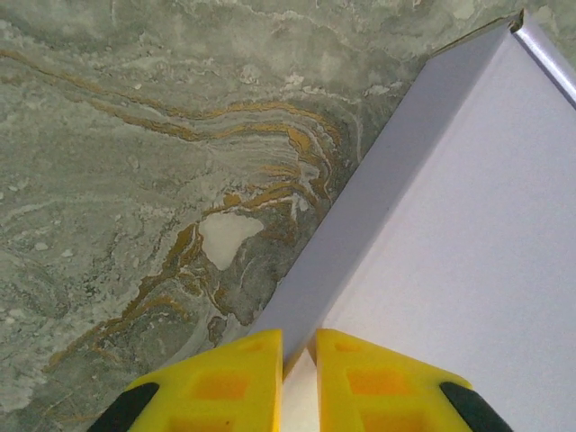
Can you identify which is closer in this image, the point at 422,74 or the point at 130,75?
the point at 130,75

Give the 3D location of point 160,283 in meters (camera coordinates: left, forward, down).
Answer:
(0.043, 0.115, 0.022)

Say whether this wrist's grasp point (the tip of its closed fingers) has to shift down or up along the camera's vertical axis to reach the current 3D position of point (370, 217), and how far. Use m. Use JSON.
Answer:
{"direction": "up", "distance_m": 0.035}

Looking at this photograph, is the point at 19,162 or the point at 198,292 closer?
the point at 19,162

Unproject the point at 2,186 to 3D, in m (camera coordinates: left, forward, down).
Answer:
(0.079, 0.095, -0.008)

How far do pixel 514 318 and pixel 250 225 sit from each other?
90mm

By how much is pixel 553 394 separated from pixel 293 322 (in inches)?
4.02

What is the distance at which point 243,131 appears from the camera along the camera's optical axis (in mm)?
116

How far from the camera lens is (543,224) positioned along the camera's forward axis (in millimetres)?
109

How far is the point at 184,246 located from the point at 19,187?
0.048m

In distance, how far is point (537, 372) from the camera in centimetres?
12.0

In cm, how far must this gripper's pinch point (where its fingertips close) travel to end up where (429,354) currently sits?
4.0

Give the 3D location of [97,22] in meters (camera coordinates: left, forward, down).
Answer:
(0.054, 0.097, -0.054)

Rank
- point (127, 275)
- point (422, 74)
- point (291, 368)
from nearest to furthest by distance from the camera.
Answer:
point (291, 368)
point (127, 275)
point (422, 74)

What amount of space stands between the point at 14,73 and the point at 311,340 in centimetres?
10.5

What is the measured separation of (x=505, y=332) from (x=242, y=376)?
87 mm

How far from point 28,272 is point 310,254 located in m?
0.085

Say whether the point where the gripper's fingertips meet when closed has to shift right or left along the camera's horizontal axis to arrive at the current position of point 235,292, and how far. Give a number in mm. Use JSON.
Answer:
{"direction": "left", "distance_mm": 22}

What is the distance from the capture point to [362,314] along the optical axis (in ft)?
0.310

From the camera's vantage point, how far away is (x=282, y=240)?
12.8 centimetres

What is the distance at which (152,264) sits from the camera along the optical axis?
0.372 feet

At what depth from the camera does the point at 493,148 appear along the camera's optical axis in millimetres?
100

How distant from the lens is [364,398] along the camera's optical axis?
0.059 metres

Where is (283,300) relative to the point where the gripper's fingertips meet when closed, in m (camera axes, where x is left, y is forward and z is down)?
(0.004, 0.025, -0.007)

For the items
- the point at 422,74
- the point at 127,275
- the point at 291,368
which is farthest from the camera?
the point at 422,74

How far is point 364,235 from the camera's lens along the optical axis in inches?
3.88

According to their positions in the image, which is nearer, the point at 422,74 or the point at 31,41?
the point at 31,41
